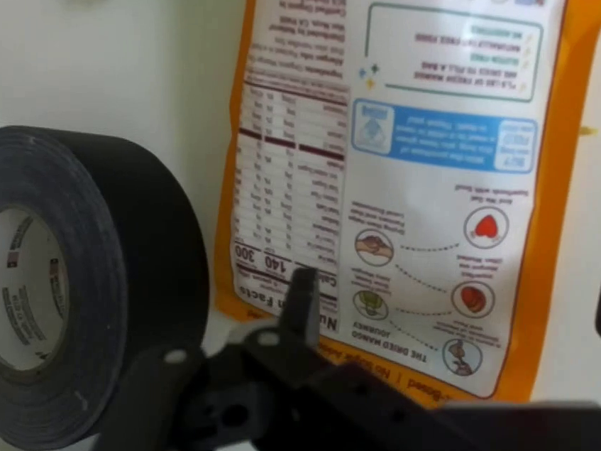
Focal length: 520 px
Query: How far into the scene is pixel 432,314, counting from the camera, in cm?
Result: 18.0 cm
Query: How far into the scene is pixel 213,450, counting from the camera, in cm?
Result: 11.9 cm
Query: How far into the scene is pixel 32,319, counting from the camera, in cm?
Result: 30.8 cm
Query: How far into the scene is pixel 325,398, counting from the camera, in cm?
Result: 8.8 cm
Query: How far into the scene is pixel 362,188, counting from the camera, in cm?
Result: 17.7 cm
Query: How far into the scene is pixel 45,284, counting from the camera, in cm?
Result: 32.2 cm
